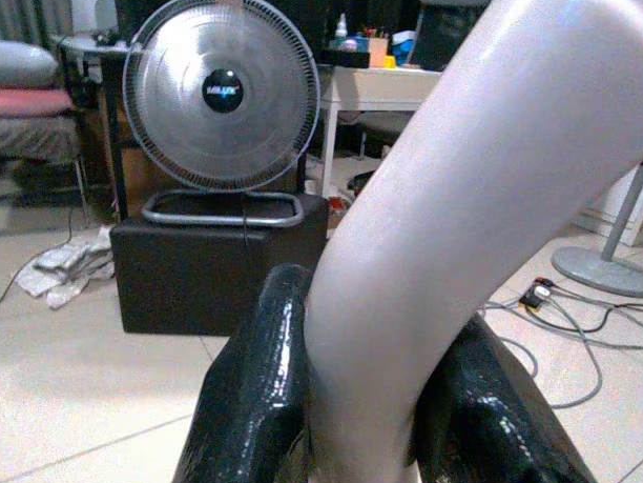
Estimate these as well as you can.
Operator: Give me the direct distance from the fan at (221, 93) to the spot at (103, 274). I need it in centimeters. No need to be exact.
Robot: Approximately 65 cm.
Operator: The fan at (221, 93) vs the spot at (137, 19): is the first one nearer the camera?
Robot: Yes.
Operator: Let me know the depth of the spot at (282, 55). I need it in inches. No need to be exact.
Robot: I'd estimate 36 in.
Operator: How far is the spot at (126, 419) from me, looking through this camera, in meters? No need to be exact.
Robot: Its depth is about 0.82 m.
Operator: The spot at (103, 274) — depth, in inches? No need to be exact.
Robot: Depth: 47 in.
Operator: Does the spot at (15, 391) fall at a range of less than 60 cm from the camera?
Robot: No.
